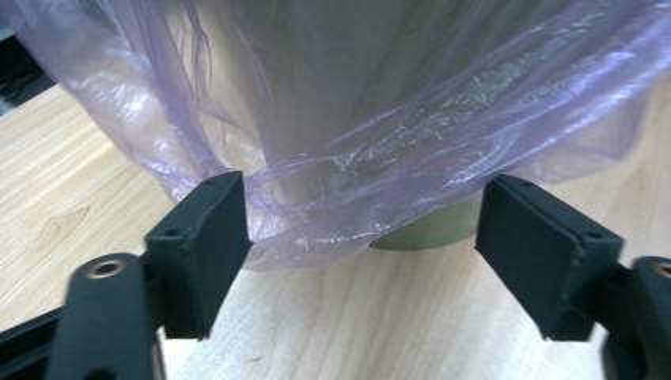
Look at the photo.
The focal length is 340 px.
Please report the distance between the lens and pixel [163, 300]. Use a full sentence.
From where the picture was taken, pixel [163, 300] is about 7.1 centimetres away.
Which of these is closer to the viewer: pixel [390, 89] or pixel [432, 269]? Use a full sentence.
Looking at pixel [390, 89] and pixel [432, 269], the camera sits closer to pixel [390, 89].
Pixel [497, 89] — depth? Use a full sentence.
The distance from the camera to pixel [497, 89] is 8.9 centimetres.
